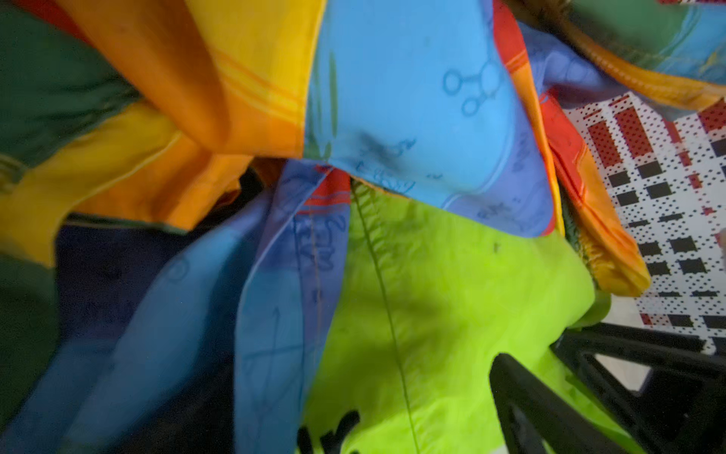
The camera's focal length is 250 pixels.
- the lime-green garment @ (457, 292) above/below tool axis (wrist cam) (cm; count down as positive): -1.3
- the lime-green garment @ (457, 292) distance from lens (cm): 11.2
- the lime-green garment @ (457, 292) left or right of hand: right
